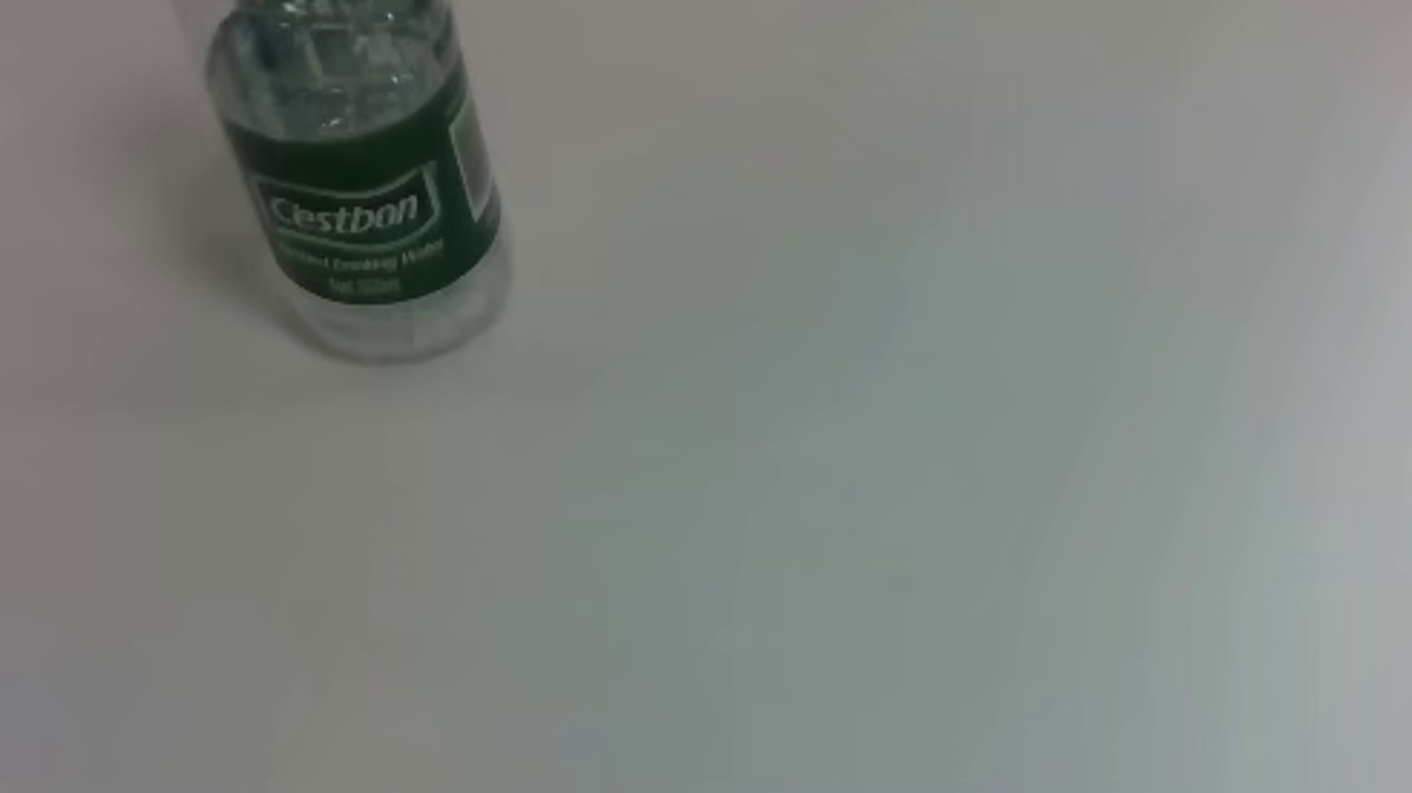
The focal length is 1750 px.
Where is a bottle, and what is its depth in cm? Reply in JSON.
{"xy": [349, 147], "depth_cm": 38.1}
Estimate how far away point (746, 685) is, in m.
0.39
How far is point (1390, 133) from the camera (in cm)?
53.6
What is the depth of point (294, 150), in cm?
38.0
